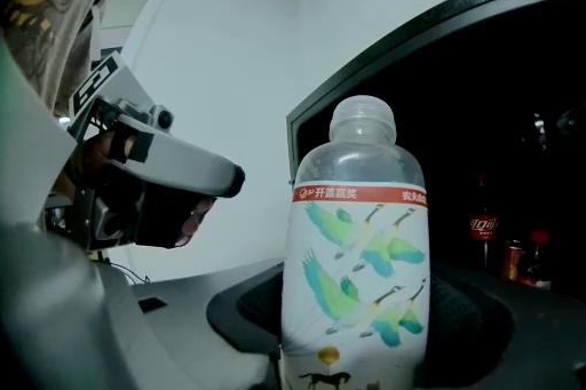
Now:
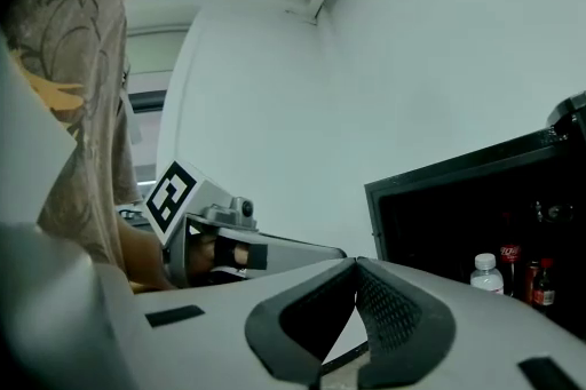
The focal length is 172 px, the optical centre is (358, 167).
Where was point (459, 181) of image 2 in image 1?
[395, 63]
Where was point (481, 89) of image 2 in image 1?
hidden
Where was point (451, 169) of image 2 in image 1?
[384, 51]
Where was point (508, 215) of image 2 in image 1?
[483, 175]
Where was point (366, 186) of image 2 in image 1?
[288, 117]
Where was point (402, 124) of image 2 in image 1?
hidden
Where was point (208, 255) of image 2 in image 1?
on the gripper
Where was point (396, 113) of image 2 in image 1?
hidden
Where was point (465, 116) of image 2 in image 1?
hidden
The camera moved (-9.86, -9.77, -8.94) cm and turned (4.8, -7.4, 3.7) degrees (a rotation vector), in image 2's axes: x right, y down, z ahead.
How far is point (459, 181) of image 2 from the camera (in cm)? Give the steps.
Same point in image 1: (395, 63)
Lens distortion: too large to triangulate
Depth ≈ 22.1 cm
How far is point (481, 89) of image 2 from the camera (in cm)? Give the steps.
Same point in image 1: hidden, so can't triangulate
Depth ≈ 46.7 cm
